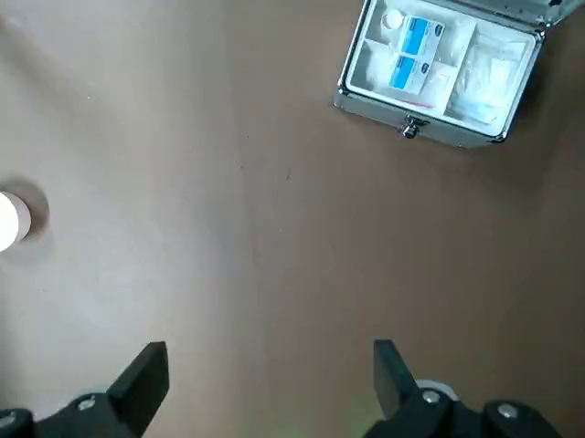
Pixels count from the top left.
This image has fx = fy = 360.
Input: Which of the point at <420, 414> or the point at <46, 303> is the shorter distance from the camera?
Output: point at <420, 414>
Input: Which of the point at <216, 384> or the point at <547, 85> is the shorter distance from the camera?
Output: point at <547, 85>
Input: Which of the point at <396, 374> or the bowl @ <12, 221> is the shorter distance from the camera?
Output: point at <396, 374>
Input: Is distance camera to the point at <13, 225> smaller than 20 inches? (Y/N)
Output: N
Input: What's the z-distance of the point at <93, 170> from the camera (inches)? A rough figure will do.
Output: 26
